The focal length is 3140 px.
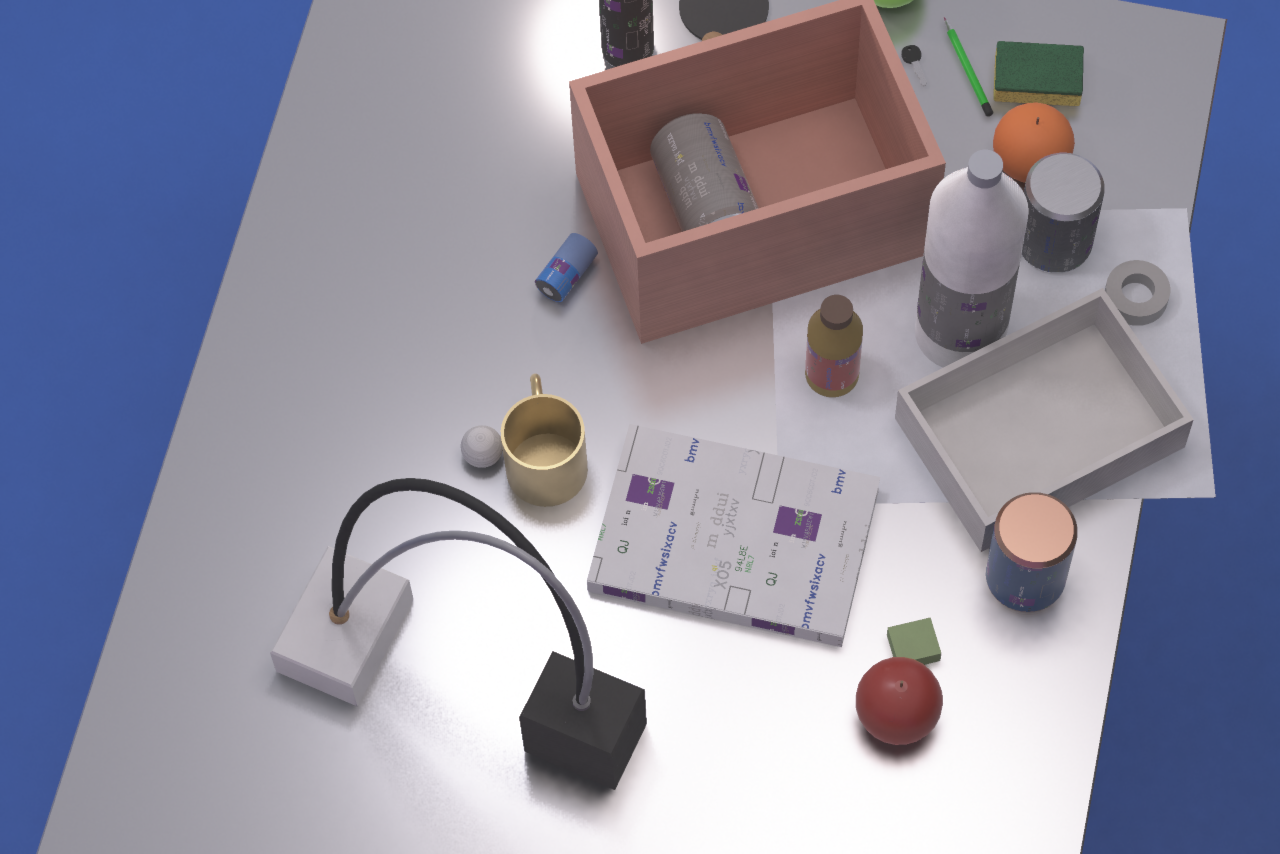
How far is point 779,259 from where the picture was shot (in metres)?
2.948

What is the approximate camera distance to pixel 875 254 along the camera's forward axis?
118.27 inches

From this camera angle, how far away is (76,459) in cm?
377.8

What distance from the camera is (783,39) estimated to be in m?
2.975

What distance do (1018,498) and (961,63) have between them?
1.758ft

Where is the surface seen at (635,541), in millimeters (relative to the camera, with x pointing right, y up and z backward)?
(-4, -105, -2889)

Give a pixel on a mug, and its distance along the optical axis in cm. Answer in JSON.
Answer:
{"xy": [544, 448], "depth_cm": 295.6}

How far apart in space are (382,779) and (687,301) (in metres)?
0.534

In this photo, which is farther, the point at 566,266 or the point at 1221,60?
the point at 1221,60

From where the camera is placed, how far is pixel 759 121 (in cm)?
309.5

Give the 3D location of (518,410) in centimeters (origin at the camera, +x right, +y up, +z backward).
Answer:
(-11.2, 1.5, -289.8)

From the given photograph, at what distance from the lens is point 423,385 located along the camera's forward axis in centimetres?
299.2

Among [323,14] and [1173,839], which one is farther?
[1173,839]

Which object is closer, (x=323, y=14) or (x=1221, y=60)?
(x=323, y=14)

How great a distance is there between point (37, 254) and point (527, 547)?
1458mm

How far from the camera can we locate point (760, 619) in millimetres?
2853

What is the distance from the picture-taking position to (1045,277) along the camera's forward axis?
3.028 meters

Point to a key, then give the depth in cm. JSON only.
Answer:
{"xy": [914, 60], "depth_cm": 313.4}

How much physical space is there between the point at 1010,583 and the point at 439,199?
0.691 metres
